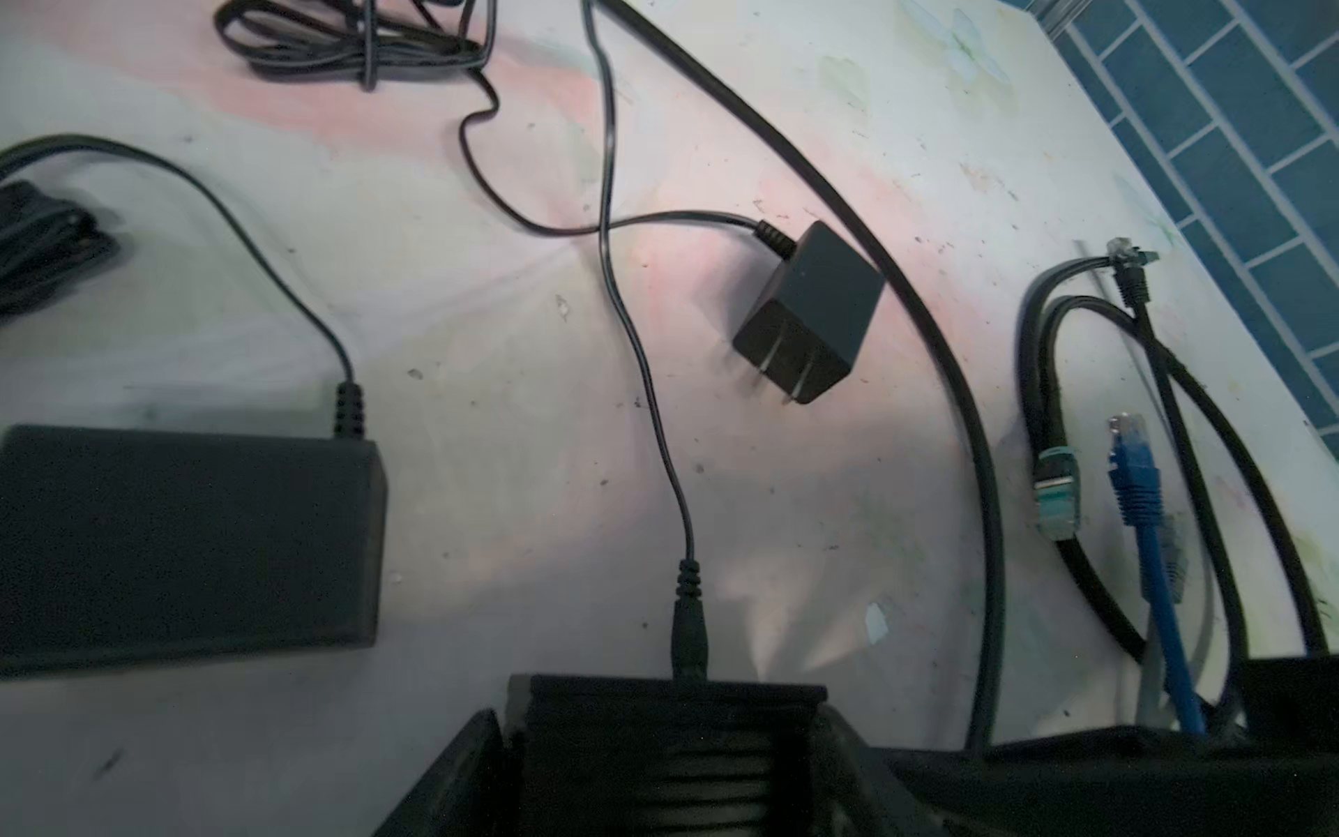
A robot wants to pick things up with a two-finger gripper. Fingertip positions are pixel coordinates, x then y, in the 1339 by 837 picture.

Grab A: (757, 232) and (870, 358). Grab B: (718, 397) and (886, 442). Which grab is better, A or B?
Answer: A

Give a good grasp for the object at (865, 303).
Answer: [[715, 243], [882, 375]]

